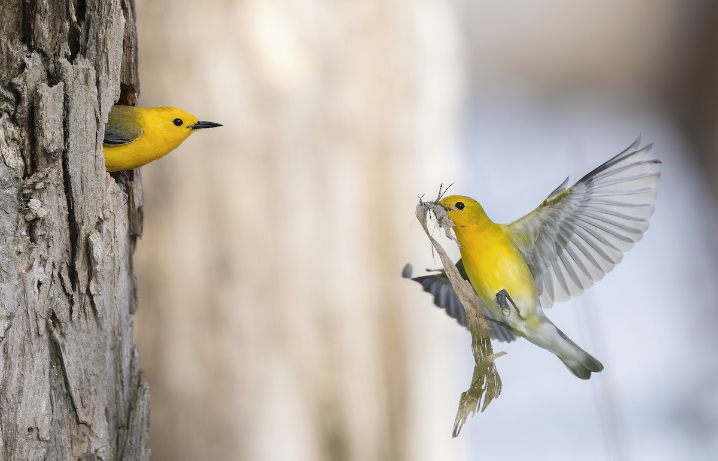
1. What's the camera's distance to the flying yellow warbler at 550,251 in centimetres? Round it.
48 cm.
